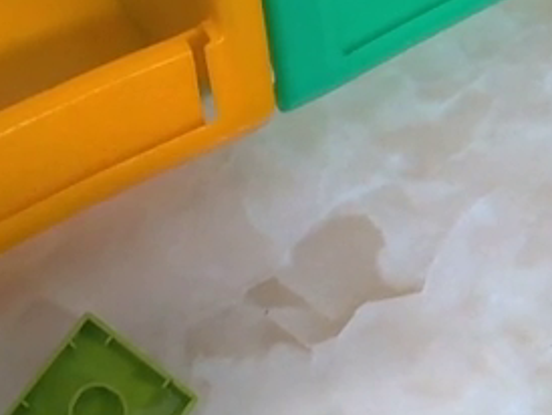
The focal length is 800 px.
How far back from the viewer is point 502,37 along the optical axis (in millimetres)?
239

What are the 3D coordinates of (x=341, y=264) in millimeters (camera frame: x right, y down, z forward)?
(16, 15, 207)

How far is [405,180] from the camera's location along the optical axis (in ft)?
0.716

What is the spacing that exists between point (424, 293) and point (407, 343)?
0.014 m

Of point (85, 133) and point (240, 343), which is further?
point (240, 343)

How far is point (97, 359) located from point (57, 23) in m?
0.088

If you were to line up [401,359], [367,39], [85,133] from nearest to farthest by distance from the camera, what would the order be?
[85,133]
[367,39]
[401,359]

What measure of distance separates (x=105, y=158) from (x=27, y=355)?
0.175 feet

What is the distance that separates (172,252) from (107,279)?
0.68 inches

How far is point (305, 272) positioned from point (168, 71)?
0.068 m

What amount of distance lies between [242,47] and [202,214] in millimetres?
52

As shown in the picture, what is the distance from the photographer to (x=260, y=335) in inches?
7.76

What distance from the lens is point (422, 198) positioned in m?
0.218

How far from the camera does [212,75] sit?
0.543 ft

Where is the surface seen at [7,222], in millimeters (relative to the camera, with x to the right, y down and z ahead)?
(-54, 3, 156)

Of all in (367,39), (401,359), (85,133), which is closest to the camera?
(85,133)

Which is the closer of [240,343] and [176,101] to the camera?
[176,101]

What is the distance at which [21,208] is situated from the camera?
157 millimetres

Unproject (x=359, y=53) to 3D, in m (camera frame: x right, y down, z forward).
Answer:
(0.019, -0.035, 0.184)

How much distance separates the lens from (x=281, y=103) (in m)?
0.181

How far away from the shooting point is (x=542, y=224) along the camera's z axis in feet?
0.740

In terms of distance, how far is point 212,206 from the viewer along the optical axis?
0.665 feet

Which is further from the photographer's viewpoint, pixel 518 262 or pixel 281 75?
pixel 518 262
